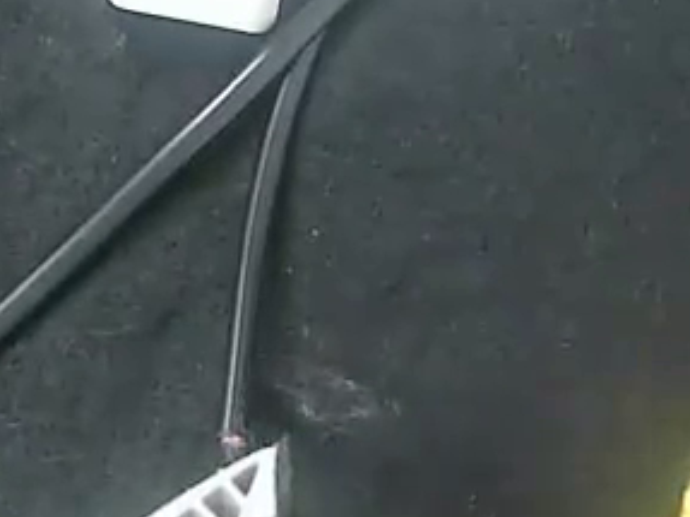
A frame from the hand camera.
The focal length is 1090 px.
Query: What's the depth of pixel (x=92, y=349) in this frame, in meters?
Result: Depth: 0.176 meters.
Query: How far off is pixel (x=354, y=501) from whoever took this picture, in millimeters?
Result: Pixel (x=354, y=501) sits about 174 millimeters away.
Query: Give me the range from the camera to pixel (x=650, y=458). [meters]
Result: Depth: 0.182 meters.
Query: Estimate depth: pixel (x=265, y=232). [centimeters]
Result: Looks like 18.3 centimeters.
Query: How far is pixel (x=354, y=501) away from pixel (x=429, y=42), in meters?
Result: My estimate is 0.083 meters.
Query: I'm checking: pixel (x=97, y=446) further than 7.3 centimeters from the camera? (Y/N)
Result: Y
